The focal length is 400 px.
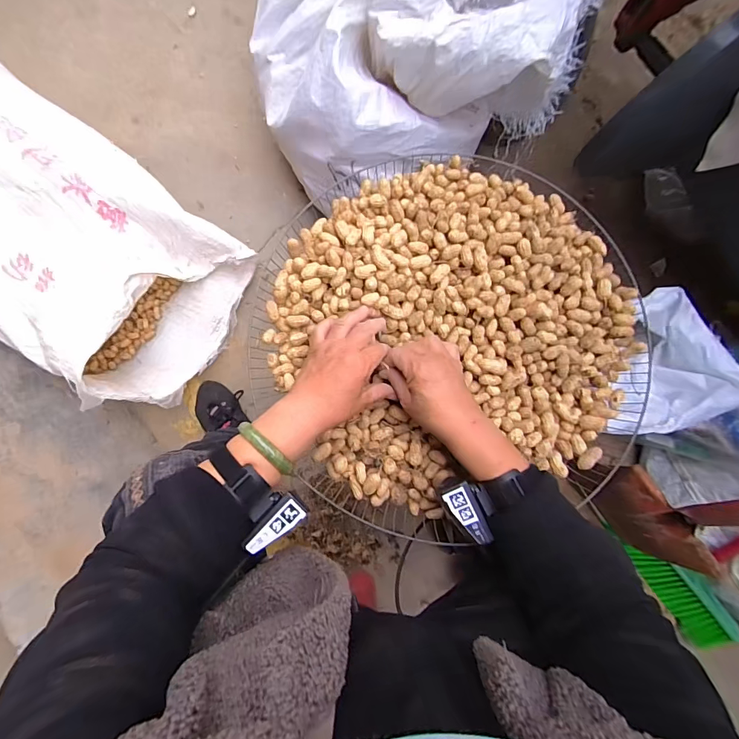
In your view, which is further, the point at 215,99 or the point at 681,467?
the point at 215,99

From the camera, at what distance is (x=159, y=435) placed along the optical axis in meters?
0.851

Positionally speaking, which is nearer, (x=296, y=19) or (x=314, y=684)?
(x=314, y=684)

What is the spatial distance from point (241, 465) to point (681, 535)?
2.314ft

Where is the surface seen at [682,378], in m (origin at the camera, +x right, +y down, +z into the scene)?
(0.557, 0.013, 0.739)

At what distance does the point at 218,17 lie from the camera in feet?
3.080

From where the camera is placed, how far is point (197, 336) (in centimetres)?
87.1

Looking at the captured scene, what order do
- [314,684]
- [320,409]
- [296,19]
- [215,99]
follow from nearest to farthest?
[314,684], [320,409], [296,19], [215,99]

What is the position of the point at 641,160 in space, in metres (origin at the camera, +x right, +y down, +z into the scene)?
(0.618, -0.479, 0.922)

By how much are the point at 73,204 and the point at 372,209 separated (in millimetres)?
637

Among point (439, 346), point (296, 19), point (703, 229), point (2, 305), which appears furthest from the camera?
point (703, 229)

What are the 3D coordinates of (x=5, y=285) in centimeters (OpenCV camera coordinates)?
(-70.6, -16.4, 72.8)

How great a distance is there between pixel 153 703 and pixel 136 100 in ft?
3.900

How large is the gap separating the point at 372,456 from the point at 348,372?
11.7 cm

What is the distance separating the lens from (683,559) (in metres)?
0.694

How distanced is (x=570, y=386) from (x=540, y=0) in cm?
51.1

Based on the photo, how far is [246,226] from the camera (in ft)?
3.042

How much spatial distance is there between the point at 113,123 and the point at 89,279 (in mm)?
475

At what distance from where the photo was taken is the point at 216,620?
382 millimetres

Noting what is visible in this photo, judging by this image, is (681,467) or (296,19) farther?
(681,467)

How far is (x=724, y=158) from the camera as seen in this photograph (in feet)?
1.970

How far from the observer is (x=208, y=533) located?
35.4cm

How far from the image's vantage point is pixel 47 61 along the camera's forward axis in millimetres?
905
